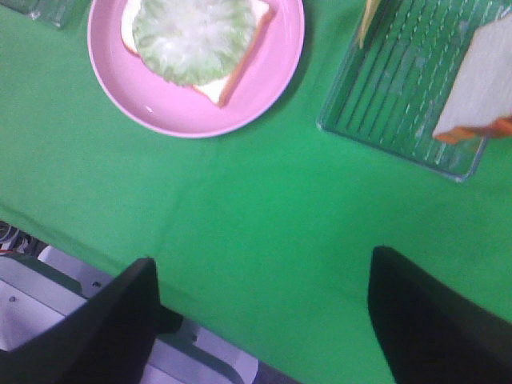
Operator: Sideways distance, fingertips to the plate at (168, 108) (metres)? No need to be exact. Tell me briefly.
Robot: Best guess: 0.08 m to the left.
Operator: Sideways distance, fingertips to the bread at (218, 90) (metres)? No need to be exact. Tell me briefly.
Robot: Best guess: 0.03 m to the left.
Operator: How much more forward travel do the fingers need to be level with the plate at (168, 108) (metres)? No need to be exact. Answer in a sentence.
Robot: That'd be 0.30 m.
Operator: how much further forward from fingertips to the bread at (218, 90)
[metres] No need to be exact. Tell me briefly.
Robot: Roughly 0.28 m.
